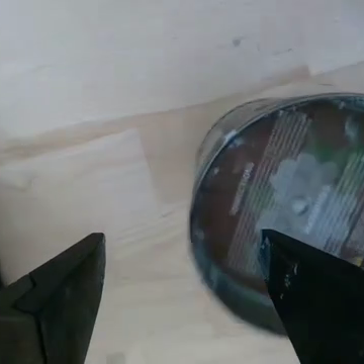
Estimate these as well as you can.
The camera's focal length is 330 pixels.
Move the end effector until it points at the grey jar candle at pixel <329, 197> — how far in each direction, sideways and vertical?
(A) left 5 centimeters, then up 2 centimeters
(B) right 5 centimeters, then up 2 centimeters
(B)
